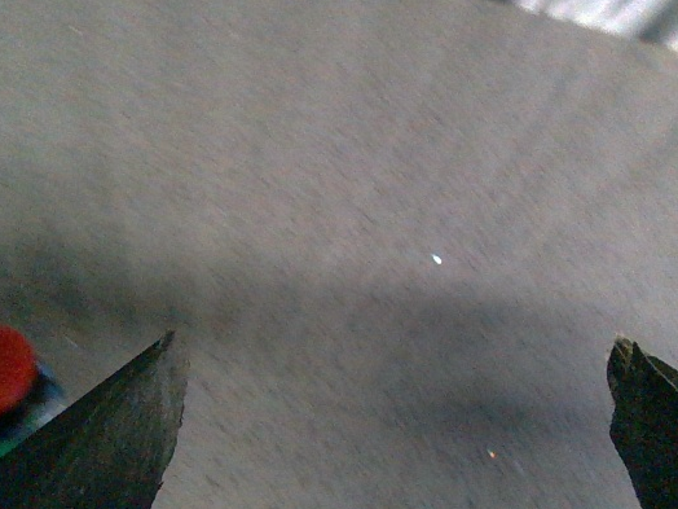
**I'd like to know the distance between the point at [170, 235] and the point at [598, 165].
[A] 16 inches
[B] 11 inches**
A

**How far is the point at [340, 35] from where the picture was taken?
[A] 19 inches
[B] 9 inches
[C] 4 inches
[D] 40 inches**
A

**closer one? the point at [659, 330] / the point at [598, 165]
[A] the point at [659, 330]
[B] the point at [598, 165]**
A

